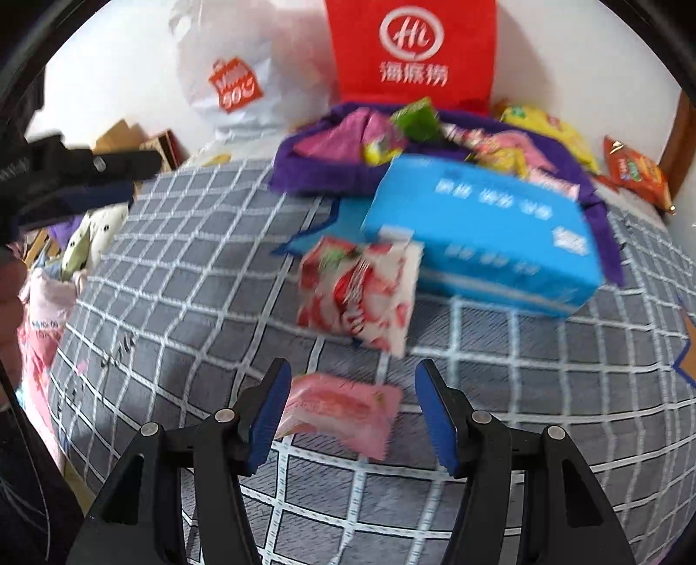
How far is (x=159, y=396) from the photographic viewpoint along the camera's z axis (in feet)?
0.500

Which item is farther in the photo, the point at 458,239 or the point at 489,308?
the point at 489,308

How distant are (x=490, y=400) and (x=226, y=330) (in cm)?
18.3

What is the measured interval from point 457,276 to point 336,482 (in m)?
0.138

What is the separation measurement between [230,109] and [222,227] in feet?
0.871

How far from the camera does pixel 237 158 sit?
13.45 inches

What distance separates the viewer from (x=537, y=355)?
145 mm

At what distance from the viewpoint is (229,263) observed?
21.8 cm

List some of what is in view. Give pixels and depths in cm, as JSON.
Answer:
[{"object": "blue tissue pack", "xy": [483, 230], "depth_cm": 13.3}, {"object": "pink packet", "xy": [344, 409], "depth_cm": 11.5}, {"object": "red-and-white strawberry packet", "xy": [361, 296], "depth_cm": 15.1}]

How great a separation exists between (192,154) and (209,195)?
21.30 inches

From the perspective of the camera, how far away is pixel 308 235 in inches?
8.70

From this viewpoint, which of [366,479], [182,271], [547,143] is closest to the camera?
[366,479]

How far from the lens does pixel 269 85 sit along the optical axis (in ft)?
0.959

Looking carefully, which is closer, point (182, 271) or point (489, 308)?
point (489, 308)

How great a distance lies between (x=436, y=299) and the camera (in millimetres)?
176

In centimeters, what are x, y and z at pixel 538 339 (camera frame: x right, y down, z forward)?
(12.7, 3.0, 15.1)

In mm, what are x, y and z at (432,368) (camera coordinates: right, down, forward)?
(32, 29, 102)

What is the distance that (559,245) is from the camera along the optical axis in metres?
0.122
